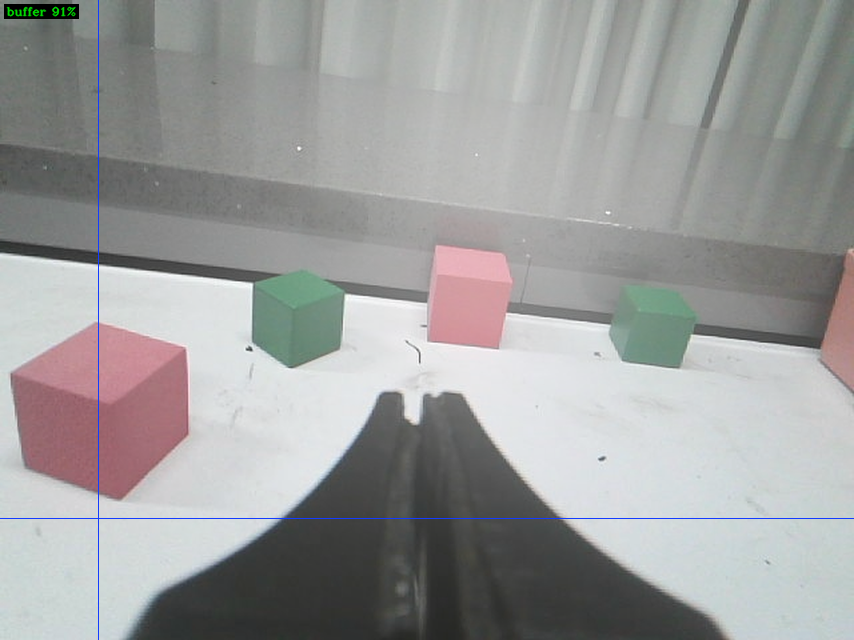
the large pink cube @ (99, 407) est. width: 95 millimeters
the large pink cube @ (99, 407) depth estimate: 316 millimeters
